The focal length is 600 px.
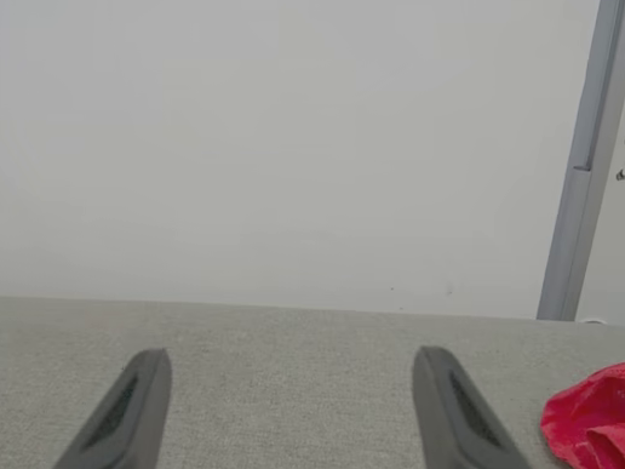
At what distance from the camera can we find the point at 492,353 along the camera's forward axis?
43.4 centimetres

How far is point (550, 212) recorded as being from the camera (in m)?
0.645

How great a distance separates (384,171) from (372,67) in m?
0.105

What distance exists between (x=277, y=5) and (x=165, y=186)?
21.5 cm

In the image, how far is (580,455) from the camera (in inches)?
12.11

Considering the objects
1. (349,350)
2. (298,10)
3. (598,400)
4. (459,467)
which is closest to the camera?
(459,467)

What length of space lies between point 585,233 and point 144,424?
671 millimetres

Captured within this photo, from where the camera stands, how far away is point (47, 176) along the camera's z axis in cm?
62.7

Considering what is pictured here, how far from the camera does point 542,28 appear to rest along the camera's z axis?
0.582 meters

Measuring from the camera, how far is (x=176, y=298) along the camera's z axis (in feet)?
2.215

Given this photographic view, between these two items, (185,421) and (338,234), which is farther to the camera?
(338,234)

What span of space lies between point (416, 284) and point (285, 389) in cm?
33.4

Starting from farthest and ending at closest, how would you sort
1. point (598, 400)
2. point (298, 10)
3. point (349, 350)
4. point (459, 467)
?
point (298, 10)
point (349, 350)
point (598, 400)
point (459, 467)

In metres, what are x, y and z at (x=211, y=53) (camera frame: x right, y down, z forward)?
(-0.098, -0.174, 0.584)

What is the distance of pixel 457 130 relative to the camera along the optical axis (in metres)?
0.615

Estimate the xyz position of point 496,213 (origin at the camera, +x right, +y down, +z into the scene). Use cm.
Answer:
(19.3, -2.0, 64.6)

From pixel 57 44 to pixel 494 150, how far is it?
44.8cm

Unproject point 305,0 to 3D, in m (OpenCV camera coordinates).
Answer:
(-0.007, -0.217, 0.569)

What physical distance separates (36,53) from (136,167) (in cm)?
14.5

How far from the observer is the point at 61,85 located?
0.592 metres

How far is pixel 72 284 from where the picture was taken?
0.668m

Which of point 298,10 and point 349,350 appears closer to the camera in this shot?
point 349,350

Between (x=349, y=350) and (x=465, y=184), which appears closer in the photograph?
(x=349, y=350)
